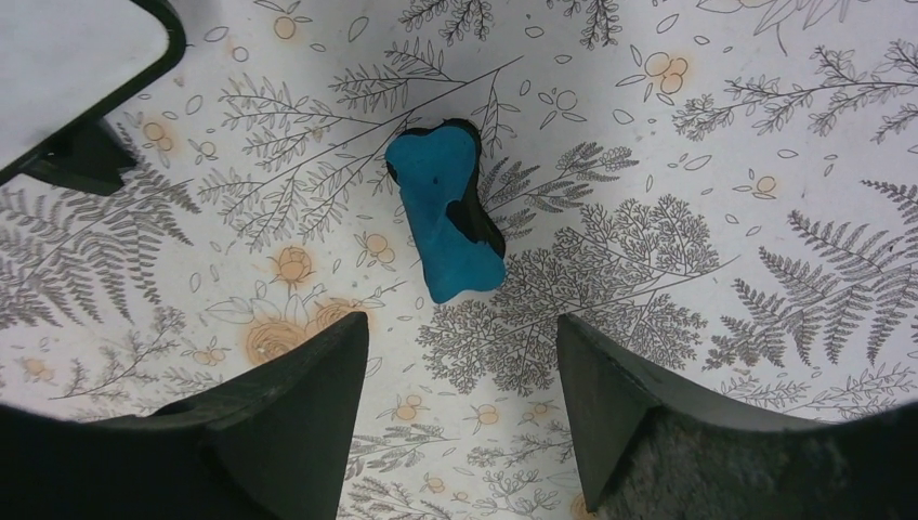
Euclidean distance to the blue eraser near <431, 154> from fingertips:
0.069 metres
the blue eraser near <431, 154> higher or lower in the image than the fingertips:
higher
